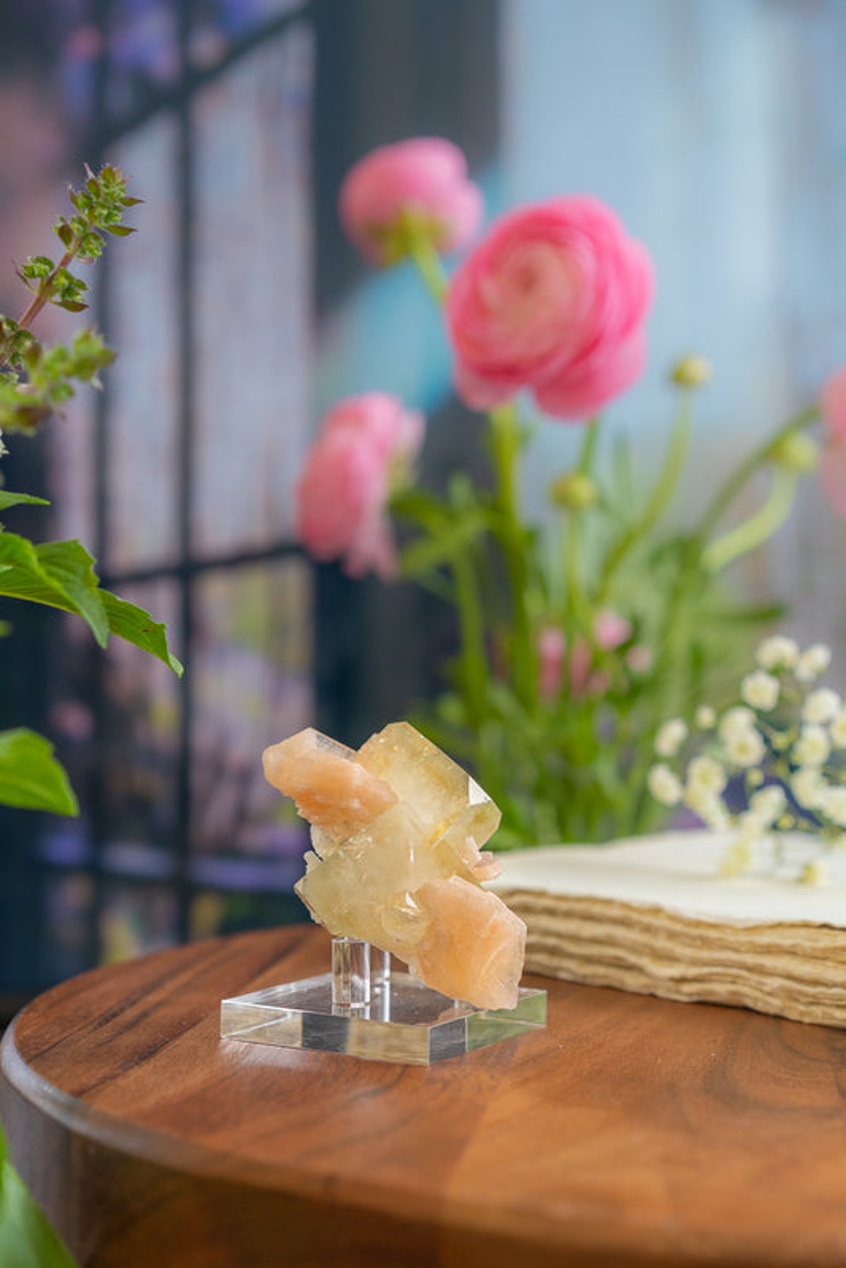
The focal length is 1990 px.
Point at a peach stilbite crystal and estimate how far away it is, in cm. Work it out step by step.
Location: (403, 859)
Opposite edges: (311, 732), (511, 1005)
Apparent span = √((511 - 311)² + (1005 - 732)²) = 338 px
True span ≈ 6.4 cm
Distance = focal length · true span / apparent span = 1990 · 6.4 / 338 = 37.7 cm
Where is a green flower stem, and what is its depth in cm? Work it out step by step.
Location: (515, 546)
Opposite edges: (502, 407), (527, 705)
Apparent span = √((527 - 502)² + (705 - 407)²) = 299 px
True span ≈ 9.1 cm
Distance = focal length · true span / apparent span = 1990 · 9.1 / 299 = 60.6 cm
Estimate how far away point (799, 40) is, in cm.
69.5
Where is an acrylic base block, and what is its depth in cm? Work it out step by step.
Location: (376, 1021)
Opposite edges: (221, 1018), (545, 1024)
Apparent span = √((545 - 221)² + (1024 - 1018)²) = 324 px
True span ≈ 6.2 cm
Distance = focal length · true span / apparent span = 1990 · 6.2 / 324 = 38.1 cm
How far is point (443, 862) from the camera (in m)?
0.38
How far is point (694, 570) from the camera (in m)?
0.60
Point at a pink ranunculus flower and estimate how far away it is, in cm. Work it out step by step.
Location: (551, 308)
Opposite edges: (489, 408), (611, 211)
Apparent span = √((611 - 489)² + (408 - 211)²) = 232 px
True span ≈ 6.5 cm
Distance = focal length · true span / apparent span = 1990 · 6.5 / 232 = 55.8 cm
